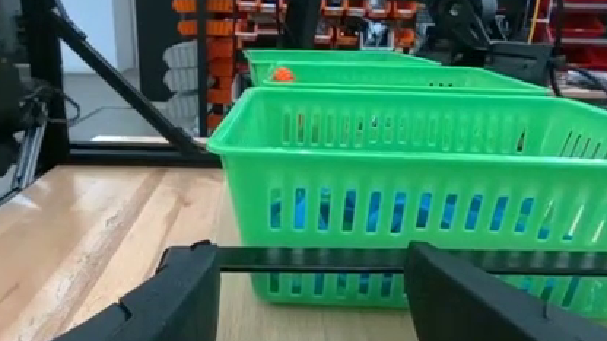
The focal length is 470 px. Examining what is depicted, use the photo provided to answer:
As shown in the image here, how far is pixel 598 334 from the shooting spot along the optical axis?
0.216 ft

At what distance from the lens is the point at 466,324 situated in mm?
81

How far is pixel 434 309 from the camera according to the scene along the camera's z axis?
3.64 inches

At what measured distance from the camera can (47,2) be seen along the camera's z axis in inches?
25.56

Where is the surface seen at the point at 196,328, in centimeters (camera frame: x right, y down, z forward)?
(-1.9, 2.8, 8.1)

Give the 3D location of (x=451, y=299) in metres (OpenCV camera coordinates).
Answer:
(0.026, 0.023, 0.086)

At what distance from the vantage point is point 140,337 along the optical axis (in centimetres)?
6.1

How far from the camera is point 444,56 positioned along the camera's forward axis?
56.2 cm

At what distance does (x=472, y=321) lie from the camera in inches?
3.11

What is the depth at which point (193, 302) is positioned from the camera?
7.9 cm

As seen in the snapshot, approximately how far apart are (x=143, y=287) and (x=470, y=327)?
0.055 meters

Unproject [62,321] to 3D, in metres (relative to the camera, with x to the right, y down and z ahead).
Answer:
(-0.186, 0.116, 0.344)

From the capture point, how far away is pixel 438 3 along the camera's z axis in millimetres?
546
